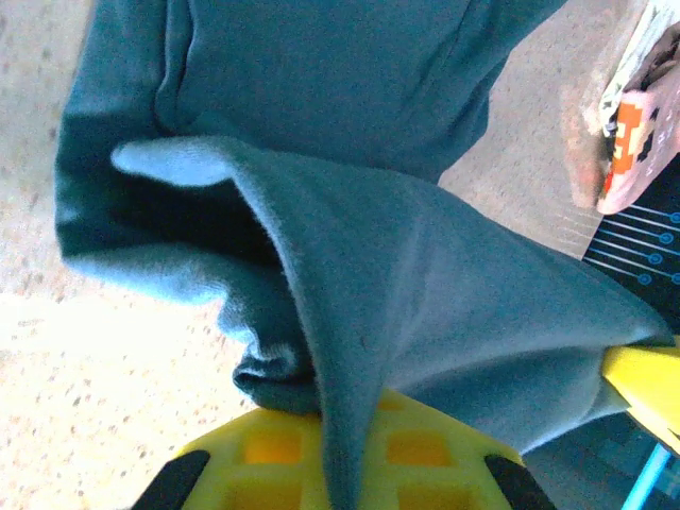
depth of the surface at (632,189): 57.6 cm.
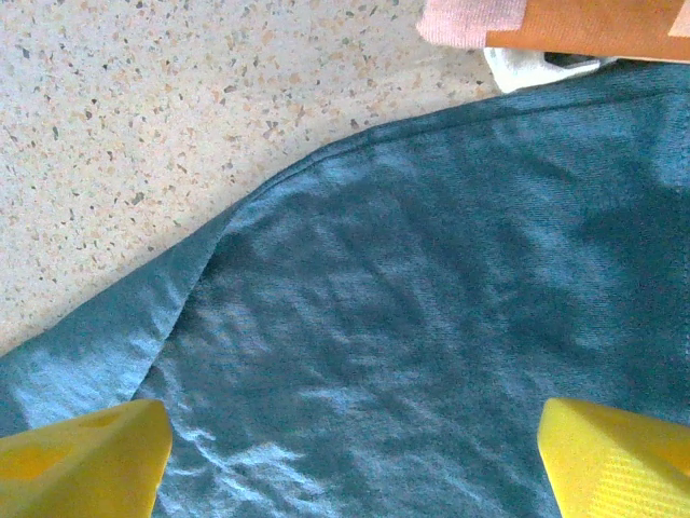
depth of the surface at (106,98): 16.5 cm.
